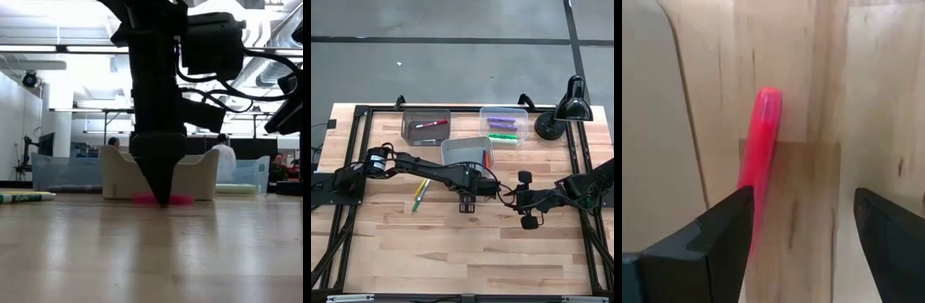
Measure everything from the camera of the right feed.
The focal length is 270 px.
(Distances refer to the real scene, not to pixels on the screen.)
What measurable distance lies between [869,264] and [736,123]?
0.246ft

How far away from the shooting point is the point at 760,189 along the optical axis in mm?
115

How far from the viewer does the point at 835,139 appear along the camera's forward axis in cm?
10.5

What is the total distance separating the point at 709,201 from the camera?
0.13m

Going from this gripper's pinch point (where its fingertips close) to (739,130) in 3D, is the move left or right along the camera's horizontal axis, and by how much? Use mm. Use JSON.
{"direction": "left", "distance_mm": 29}

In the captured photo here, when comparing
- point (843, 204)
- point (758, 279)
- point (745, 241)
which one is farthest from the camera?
point (758, 279)

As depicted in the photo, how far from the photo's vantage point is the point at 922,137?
9.5cm

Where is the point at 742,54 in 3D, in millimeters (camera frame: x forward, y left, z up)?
(110, 12, 39)

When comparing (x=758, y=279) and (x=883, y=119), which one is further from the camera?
(x=758, y=279)

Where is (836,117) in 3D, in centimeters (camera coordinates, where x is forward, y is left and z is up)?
(10.3, -2.4, 1.3)

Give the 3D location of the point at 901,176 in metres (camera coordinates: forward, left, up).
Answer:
(0.100, -0.048, -0.009)

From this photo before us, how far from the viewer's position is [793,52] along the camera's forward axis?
0.340 feet

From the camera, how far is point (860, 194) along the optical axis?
10.0cm

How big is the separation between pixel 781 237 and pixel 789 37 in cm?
8.4

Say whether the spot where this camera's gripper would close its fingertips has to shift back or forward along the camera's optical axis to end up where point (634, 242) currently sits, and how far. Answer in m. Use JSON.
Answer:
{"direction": "back", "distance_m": 0.024}

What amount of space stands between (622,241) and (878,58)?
101 millimetres

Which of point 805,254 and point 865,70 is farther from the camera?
point 805,254

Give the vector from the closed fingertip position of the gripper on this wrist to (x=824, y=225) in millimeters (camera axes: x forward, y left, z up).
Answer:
(6, -7, -11)

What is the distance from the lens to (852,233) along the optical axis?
111 millimetres

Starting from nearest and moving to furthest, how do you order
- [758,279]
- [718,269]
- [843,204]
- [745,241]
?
[718,269], [745,241], [843,204], [758,279]

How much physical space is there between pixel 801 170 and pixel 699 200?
4.9 centimetres

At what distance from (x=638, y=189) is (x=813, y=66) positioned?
0.07 meters

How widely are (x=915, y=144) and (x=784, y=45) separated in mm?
61

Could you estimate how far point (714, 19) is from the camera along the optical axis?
0.11 metres

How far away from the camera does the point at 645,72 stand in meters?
0.10

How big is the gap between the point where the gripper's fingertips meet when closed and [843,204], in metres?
0.01

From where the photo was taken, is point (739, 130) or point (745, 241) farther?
point (739, 130)
